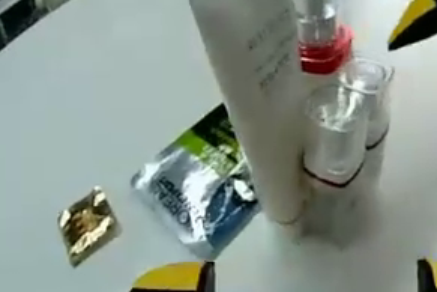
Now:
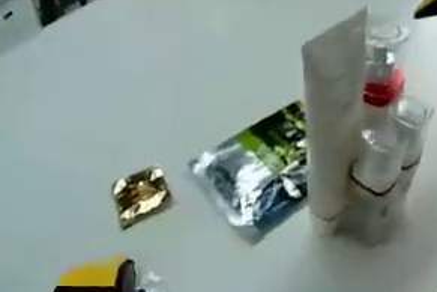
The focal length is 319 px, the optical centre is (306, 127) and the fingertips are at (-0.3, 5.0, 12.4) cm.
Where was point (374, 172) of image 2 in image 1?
[331, 158]
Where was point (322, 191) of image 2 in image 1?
[271, 189]
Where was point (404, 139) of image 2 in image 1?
[363, 110]
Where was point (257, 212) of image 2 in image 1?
[209, 225]
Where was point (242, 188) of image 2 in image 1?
[189, 199]
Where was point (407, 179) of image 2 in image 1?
[375, 162]
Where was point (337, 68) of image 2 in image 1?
[252, 24]
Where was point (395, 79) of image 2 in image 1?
[340, 37]
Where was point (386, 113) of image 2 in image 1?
[335, 83]
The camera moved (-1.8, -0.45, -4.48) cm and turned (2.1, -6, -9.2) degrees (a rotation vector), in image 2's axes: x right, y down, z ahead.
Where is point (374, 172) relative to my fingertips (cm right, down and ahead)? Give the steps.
Match in image 1: (331, 158)
Lens distortion: too large to triangulate
Estimated depth ~ 19.4 cm
Right of the camera = (x - centre x) * depth / focal length = (374 - 306) * 19.4 / 319 = 4.1 cm
Down from the camera = (y - centre y) * depth / focal length = (172 - 127) * 19.4 / 319 = 2.7 cm
From the fingertips = (right, down, depth) - fingertips = (4.1, 2.7, 19.4) - (-0.3, 5.0, 12.4) = (4.4, -2.3, 7.0) cm
Between the fingers? no
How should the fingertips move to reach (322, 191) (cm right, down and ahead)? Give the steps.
Match in image 1: (271, 189)
Lens distortion: small
With the camera's turn undone = (271, 189) rotated by (-2.1, 6, 9.2) degrees = (294, 197)
Parallax in x = 294 - 322 = -28 px
Pixels from centre = 294 - 306 = -12 px
Depth = (focal length * move right - pixels from centre * move ahead) / parallax = (319 * (-1.8) - (-12) * (-4.48)) / (-28) = (-574.2 - 53.76) / (-28) = -627.96 / (-28) = 22.4 cm
Right of the camera = (x - centre x) * depth / focal length = (322 - 306) * 22.4 / 319 = 1.1 cm
Down from the camera = (y - centre y) * depth / focal length = (191 - 127) * 22.4 / 319 = 4.5 cm
From the fingertips = (right, down, depth) - fingertips = (1.1, 4.5, 22.4) - (-0.3, 5.0, 12.4) = (1.4, -0.5, 10.0) cm
Between the fingers? no
